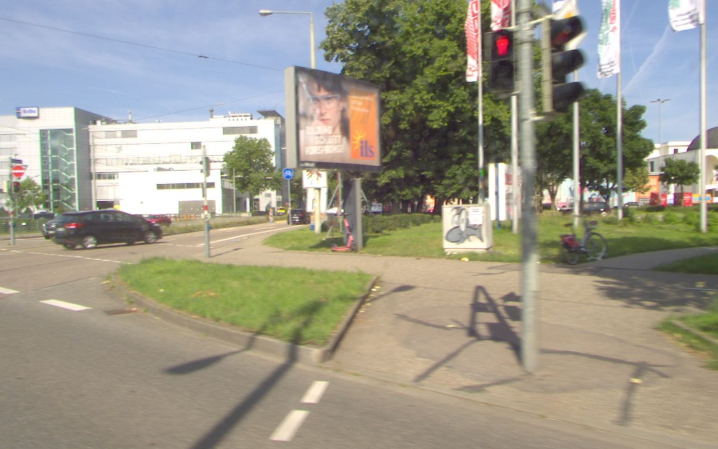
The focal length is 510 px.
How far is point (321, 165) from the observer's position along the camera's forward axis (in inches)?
601

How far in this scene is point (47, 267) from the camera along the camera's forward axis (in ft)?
48.9

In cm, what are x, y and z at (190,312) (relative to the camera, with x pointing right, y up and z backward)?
(-237, -118, -724)

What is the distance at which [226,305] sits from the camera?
7260mm

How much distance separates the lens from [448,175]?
41.6 meters

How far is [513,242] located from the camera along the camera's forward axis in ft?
51.3

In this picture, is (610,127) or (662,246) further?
(610,127)

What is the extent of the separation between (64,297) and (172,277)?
191 centimetres

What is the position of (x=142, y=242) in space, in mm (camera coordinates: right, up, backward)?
(-9766, -785, -23295)

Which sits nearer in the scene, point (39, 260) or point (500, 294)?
point (500, 294)

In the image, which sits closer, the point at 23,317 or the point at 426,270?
the point at 23,317

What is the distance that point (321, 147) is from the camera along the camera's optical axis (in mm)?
15384

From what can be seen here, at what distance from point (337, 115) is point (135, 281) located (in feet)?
27.1

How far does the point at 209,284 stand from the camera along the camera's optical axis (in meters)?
9.20

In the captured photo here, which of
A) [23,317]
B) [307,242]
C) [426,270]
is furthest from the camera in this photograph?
[307,242]

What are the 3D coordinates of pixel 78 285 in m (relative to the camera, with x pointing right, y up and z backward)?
(-6.09, -1.26, -11.25)

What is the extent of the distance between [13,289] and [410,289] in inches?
325

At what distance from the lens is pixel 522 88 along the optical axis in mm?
4662

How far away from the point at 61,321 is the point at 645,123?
1366 inches

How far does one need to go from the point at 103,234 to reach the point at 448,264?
16.2 meters

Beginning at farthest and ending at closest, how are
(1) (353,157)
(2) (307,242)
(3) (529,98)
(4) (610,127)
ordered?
(4) (610,127) → (2) (307,242) → (1) (353,157) → (3) (529,98)

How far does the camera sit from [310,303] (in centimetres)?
692

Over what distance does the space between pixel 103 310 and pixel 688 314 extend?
865cm
